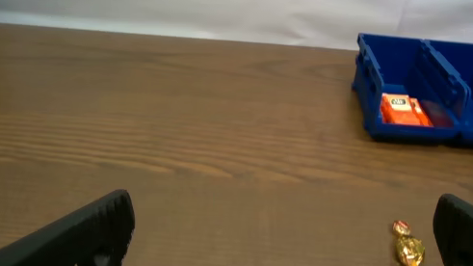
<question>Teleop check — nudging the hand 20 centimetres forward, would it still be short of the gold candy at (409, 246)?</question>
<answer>No</answer>
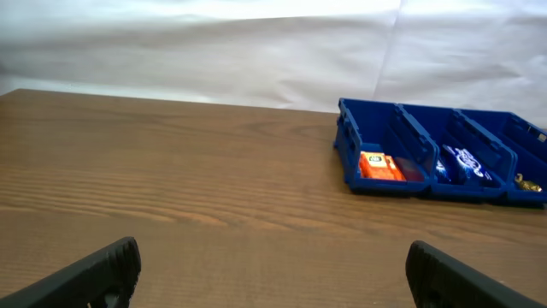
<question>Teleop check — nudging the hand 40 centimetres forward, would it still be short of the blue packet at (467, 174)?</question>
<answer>No</answer>
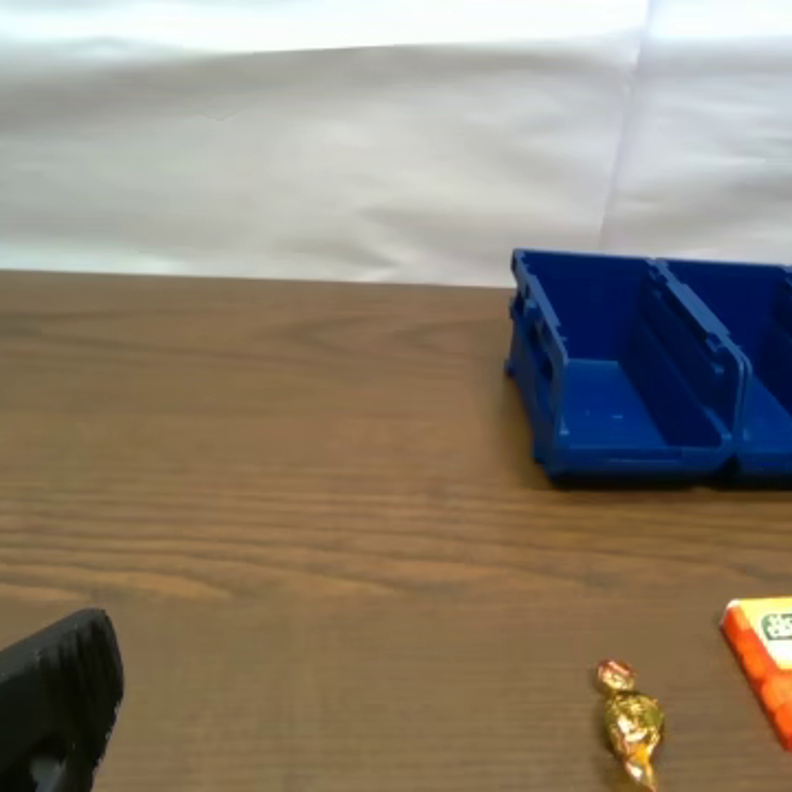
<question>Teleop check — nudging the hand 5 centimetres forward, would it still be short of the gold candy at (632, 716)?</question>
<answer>Yes</answer>
